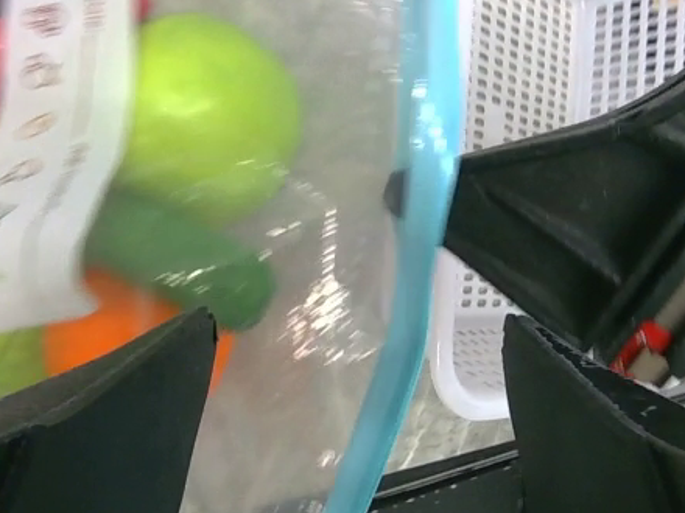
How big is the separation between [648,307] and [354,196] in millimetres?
256

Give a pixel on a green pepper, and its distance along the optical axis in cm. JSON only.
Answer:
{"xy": [182, 265], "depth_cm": 20.6}

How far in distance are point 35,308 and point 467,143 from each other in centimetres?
32.4

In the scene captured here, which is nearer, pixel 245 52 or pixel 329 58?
pixel 245 52

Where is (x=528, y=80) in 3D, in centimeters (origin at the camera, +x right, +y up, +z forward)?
(14.5, 13.8, 46.5)

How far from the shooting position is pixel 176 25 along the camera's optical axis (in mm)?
212

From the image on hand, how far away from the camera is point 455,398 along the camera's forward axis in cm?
30.5

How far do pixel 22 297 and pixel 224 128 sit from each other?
0.081 metres

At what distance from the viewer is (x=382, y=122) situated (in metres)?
0.399

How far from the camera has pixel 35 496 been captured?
7.7 cm

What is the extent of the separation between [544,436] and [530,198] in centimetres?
7.9

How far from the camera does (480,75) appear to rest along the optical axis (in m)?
0.436

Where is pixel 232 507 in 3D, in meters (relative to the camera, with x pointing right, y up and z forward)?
(-0.062, -0.144, 0.354)

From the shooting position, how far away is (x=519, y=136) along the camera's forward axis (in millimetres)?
461

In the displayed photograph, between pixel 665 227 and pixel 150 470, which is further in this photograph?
pixel 665 227

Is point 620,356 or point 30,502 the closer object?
point 30,502

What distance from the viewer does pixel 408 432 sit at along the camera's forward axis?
0.426 meters

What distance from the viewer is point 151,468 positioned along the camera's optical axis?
0.372 ft

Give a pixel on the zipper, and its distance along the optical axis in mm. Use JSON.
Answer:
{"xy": [416, 265], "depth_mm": 181}
